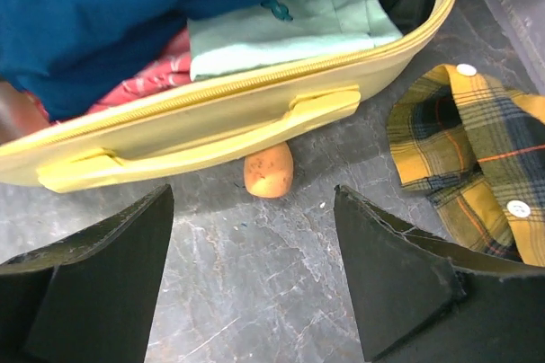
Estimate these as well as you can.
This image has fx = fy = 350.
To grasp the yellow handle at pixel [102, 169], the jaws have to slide left.
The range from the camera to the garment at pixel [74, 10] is 7.1in.
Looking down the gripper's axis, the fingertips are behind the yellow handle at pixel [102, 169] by 2.0in.
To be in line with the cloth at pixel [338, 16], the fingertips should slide 2.6in right.
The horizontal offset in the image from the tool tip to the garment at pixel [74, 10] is 3.6in left.
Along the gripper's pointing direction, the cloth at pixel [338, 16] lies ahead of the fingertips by 6.6in.
